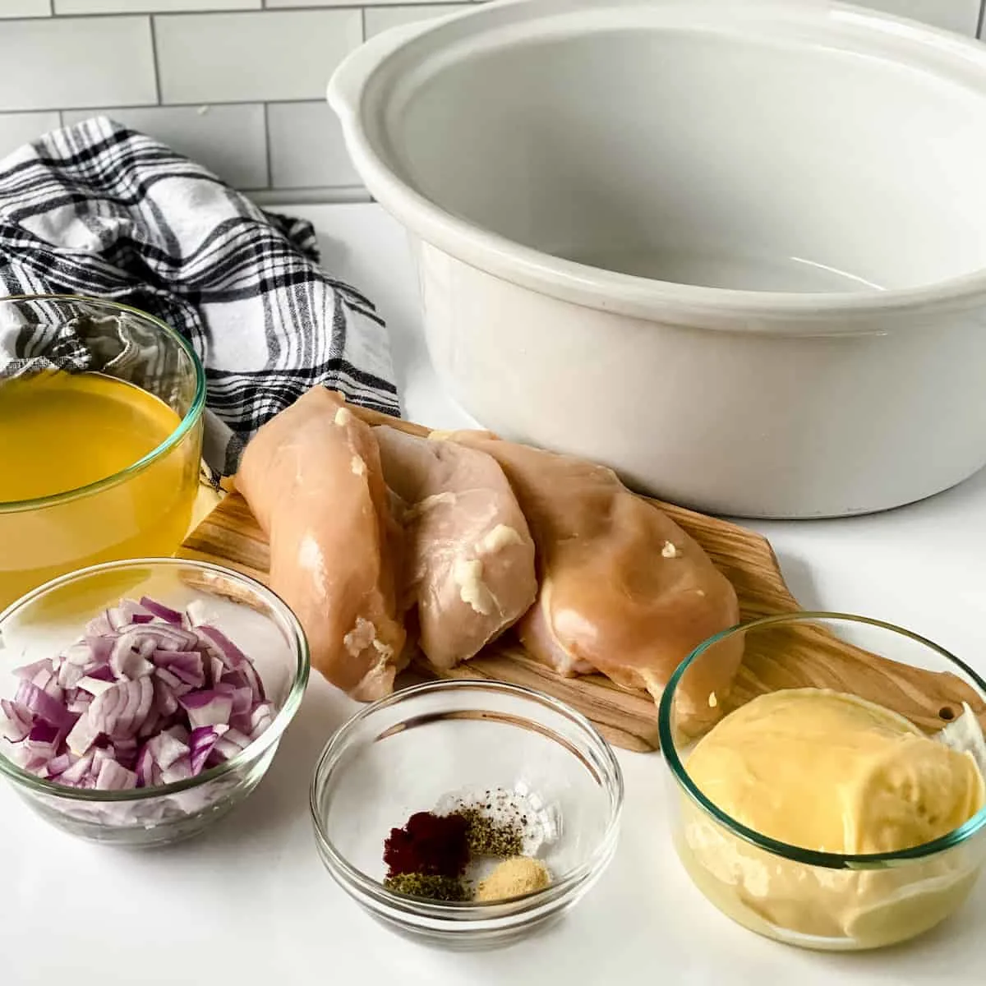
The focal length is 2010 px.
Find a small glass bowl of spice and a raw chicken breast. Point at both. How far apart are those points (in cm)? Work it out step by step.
Small glass bowl of spice: pixel (467, 810), depth ≈ 85.2 cm
Raw chicken breast: pixel (331, 537), depth ≈ 89.7 cm
Difference across the image ≈ 13.0 cm
Depth difference = 89.7 − 85.2 = 4.5 cm
Distance = √(difference across the image² + depth difference²) = √(13.0² + 4.5²) = 13.8 cm
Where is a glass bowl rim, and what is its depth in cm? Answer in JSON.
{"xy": [465, 906], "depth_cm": 77.6}
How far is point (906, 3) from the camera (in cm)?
123.7
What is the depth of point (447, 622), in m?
0.900
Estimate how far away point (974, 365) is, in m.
0.944
